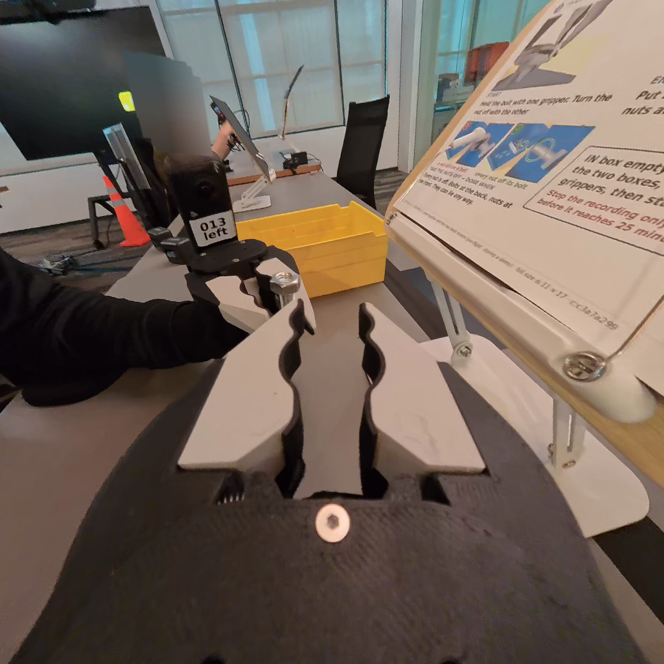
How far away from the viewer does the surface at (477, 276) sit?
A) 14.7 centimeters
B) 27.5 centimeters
A
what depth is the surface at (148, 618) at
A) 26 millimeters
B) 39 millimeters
B
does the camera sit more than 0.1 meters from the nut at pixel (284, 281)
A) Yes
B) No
A
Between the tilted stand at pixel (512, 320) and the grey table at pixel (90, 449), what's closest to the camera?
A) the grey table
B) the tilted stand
B
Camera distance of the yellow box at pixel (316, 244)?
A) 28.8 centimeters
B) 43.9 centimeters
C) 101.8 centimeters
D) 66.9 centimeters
B
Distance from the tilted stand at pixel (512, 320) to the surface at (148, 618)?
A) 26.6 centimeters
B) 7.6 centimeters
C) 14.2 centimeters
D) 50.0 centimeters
C
